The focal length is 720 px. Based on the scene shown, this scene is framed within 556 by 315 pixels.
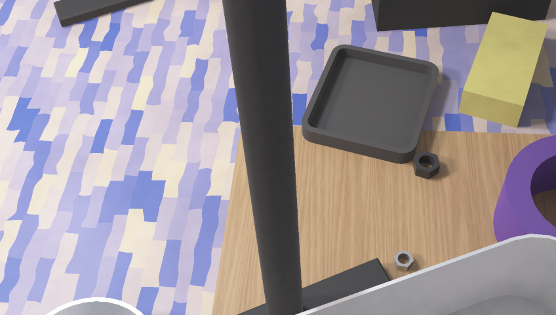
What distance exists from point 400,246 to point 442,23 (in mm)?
249

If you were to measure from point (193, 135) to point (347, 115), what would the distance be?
0.14 m

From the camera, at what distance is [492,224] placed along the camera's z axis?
0.56m

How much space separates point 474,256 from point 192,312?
0.672 ft

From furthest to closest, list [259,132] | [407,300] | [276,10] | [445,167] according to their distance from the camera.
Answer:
[445,167] > [407,300] > [259,132] > [276,10]

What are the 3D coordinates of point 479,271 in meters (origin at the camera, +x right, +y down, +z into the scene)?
(0.131, 0.074, 0.471)

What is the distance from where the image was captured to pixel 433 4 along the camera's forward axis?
0.67 metres

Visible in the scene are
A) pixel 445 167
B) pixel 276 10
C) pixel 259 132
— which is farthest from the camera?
pixel 445 167

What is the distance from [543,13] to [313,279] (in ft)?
1.16

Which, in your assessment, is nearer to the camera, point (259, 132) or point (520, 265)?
point (259, 132)

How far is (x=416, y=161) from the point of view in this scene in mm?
583

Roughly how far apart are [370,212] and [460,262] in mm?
127

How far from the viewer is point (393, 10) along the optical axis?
0.67m

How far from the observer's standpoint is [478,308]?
51.0cm

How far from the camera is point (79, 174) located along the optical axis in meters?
0.61

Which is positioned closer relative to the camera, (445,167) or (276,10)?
(276,10)

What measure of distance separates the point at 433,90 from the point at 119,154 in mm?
277

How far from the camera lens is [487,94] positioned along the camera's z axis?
60.0 cm

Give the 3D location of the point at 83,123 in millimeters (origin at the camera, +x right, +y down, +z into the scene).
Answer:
(-172, -30, 641)

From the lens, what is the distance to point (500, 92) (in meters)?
0.60

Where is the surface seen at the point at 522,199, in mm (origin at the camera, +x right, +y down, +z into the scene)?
(172, 29, 511)

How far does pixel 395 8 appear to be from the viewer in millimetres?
671
